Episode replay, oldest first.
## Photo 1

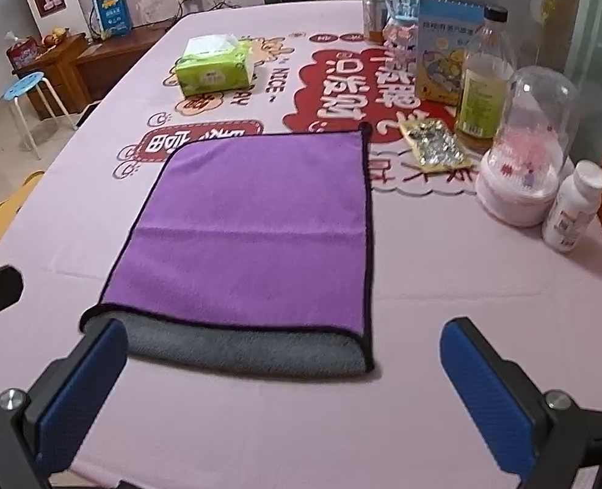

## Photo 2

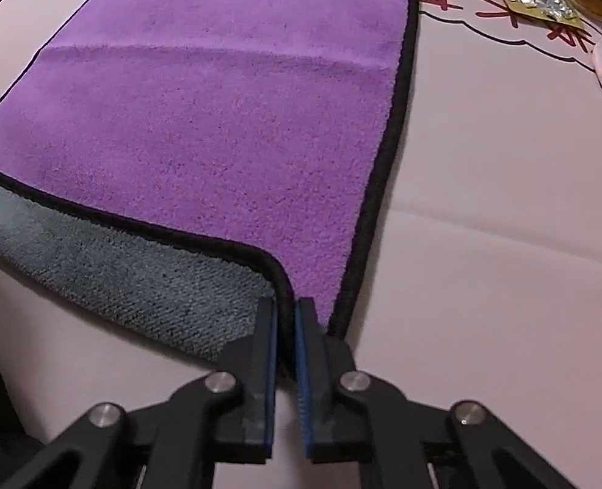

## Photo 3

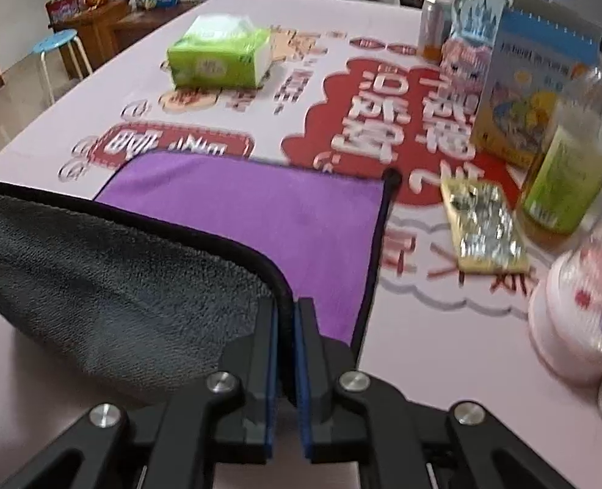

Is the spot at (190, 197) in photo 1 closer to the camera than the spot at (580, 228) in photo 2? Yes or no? no
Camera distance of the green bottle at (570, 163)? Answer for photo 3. 24.6 cm
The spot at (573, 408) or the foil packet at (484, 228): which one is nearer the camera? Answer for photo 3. the spot at (573, 408)
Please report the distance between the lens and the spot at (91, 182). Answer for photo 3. 37.9 cm
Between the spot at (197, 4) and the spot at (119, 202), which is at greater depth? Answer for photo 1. the spot at (197, 4)
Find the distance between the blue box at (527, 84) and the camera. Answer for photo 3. 31.4 cm
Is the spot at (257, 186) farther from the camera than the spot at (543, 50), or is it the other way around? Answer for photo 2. the spot at (543, 50)
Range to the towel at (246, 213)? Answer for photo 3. 34.0 cm
